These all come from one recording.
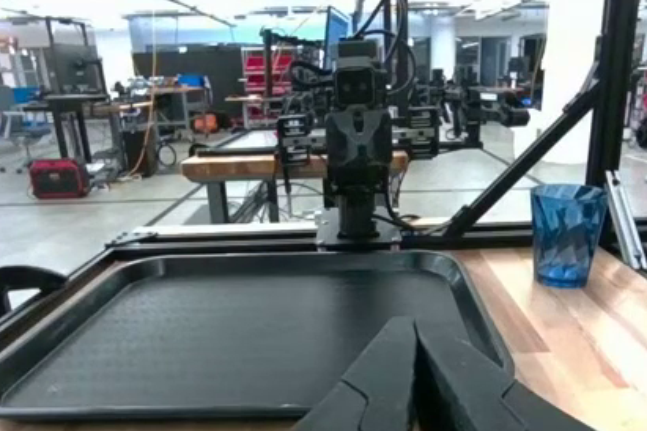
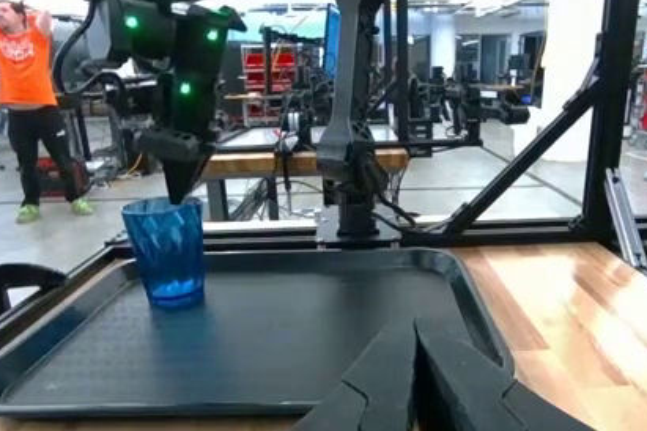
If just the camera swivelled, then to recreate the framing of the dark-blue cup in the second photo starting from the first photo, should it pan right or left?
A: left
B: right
B

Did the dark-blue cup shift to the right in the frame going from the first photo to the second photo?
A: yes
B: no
B

